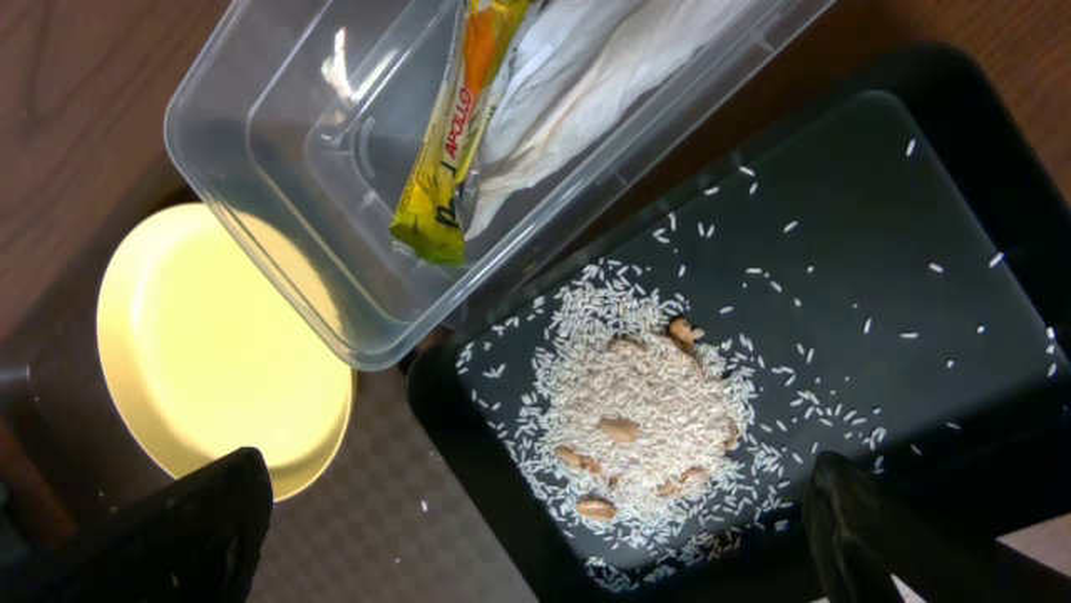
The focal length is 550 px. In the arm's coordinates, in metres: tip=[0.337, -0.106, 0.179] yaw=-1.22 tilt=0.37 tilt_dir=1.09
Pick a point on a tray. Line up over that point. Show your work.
Tray: pixel (897, 210)
Spot straight below the gripper: (625, 312)
Error right in the image ≈ 0.116 m
Error up in the image ≈ 0.051 m
Image right, in the arm's axes = (cos(yaw), sin(yaw)) = (cos(-1.22), sin(-1.22)) = (0.344, -0.939)
Image up, in the arm's axes = (-sin(yaw), cos(yaw)) = (0.939, 0.344)
Move = error right × image right + error up × image up = 0.116 × (0.344, -0.939) + 0.051 × (0.939, 0.344) = (0.088, -0.091) m
Target = tip + move = (0.337, -0.106) + (0.088, -0.091) = (0.425, -0.197) m
Length of the move = √(0.088² + (-0.091)²) = 0.127 m
Lined up to begin with (within 0.02 m)? 0.127 ≥ 0.02, so no
